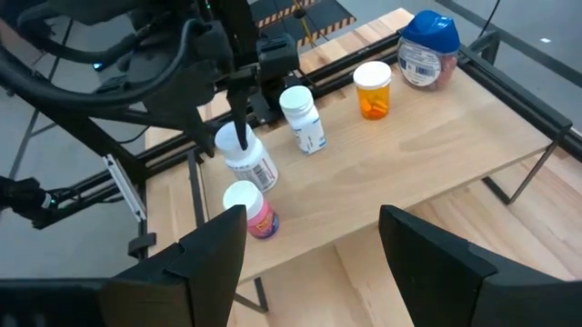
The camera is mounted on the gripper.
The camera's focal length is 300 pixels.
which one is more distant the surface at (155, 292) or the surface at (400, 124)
surface at (400, 124)
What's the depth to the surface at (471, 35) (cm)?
185.7
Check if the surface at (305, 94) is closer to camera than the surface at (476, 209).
yes
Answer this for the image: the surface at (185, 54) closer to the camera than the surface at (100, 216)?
yes
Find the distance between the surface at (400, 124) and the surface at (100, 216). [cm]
200.4
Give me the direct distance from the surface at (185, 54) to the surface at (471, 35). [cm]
220.9
